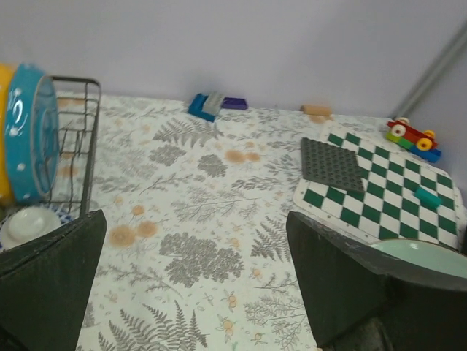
Q: To grab the patterned bowl at (29, 223), do I steer left or right?
A: left
Q: Would the patterned bowl at (29, 223) remain out ahead of the end effector after it moves 80 millimetres forward? Answer yes or no.
A: yes
